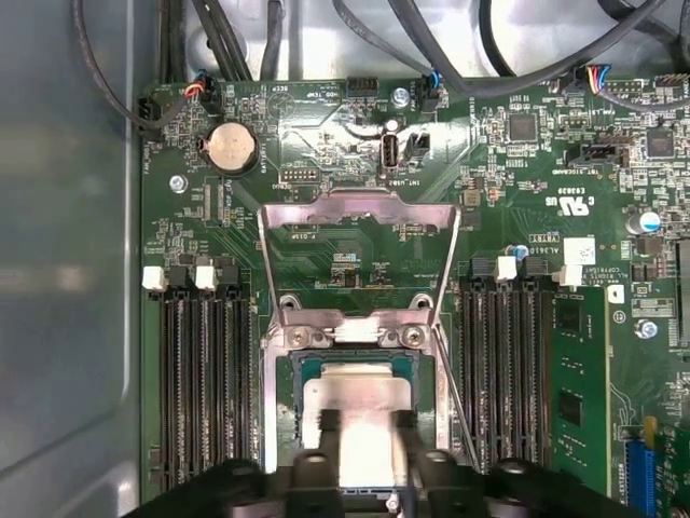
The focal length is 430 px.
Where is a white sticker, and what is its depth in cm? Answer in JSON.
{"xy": [578, 248], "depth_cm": 17.8}
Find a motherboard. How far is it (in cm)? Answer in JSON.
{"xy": [346, 231], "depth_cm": 17.9}
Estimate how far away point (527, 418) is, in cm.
17.2
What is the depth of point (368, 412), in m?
0.167
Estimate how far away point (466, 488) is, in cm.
9.9
